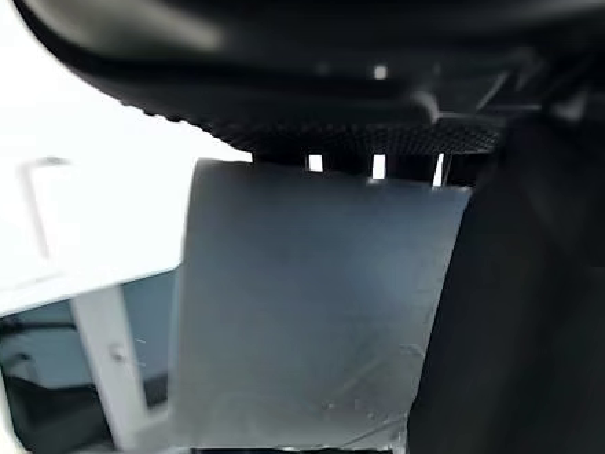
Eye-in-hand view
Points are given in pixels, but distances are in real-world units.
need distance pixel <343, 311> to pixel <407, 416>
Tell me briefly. Roughly 2.3 centimetres.
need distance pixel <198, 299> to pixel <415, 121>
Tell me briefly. Roughly 5.1 centimetres.
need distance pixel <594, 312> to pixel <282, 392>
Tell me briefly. Roughly 5.5 centimetres.
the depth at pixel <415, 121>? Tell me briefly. 5.9 centimetres.
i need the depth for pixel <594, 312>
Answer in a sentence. I'd estimate 4.4 centimetres.
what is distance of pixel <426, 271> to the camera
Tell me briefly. Maybe 7.7 centimetres.
